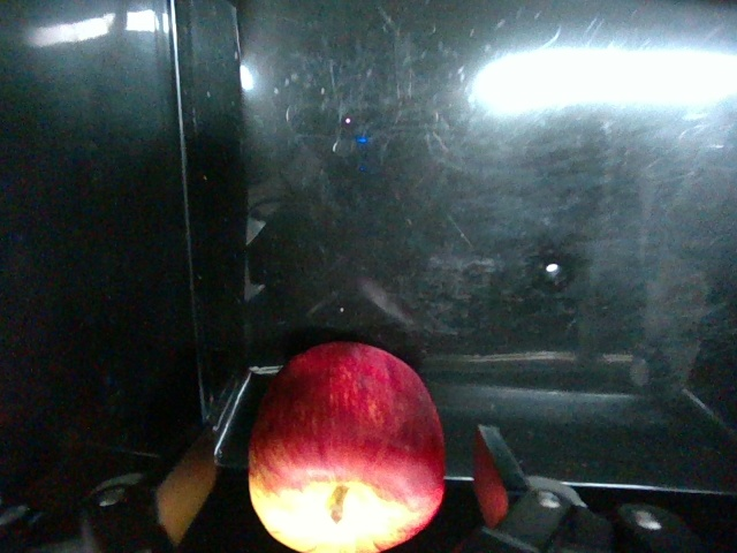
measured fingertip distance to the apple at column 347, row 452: 29 millimetres
